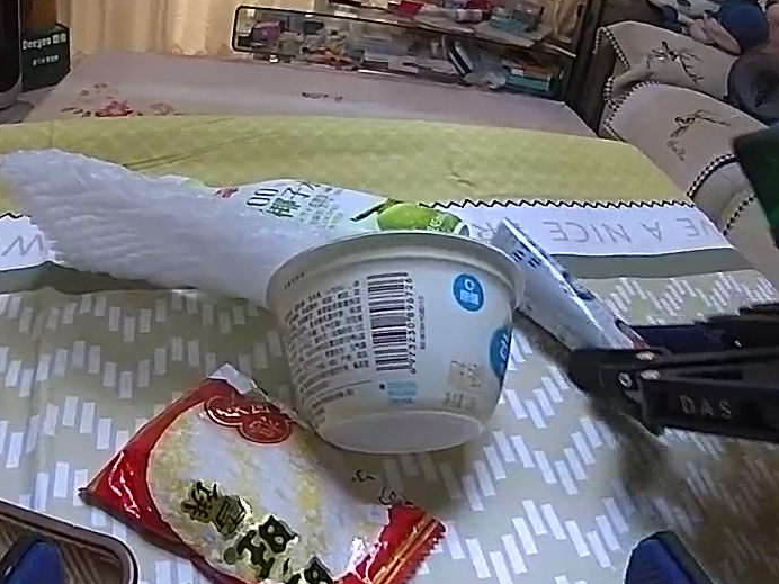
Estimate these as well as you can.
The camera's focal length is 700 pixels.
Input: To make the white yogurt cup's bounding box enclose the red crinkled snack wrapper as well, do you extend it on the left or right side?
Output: left
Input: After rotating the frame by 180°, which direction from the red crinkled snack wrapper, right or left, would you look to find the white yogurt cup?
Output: left
